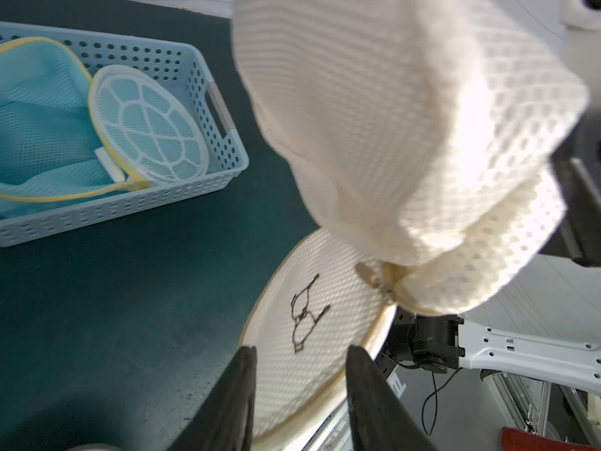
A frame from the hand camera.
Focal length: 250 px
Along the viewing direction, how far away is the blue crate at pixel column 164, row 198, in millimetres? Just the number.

350

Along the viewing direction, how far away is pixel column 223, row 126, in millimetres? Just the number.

414

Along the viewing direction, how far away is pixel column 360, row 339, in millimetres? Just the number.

114

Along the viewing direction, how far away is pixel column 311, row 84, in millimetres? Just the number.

71

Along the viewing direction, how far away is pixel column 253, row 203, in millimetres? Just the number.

460

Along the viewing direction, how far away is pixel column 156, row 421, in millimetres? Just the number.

302

